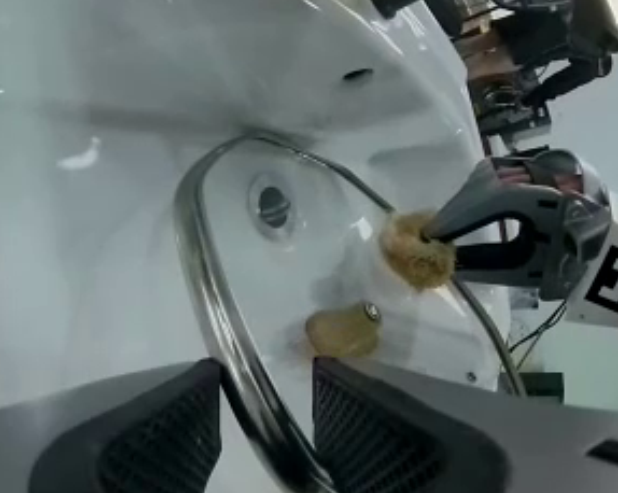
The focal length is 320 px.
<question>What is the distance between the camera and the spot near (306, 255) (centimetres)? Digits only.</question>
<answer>28.0</answer>
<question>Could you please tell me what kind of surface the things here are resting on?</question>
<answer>A glossy white basin.</answer>
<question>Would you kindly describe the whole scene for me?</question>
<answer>A gripper with dark, textured pads is positioned around a curved, shiny metal rim over a glossy white surface. On the right, another robotic gripper holds a fuzzy tan-brown object, and a yellowish-tan object sits nearby. Some cables and darker items are visible in the background.</answer>
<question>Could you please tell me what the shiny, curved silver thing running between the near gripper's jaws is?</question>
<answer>It is a bent metal rim or hoop with a polished, reflective finish.</answer>
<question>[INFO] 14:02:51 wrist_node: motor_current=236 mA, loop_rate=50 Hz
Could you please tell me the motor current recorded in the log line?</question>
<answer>The recorded motor current is 236 mA.</answer>
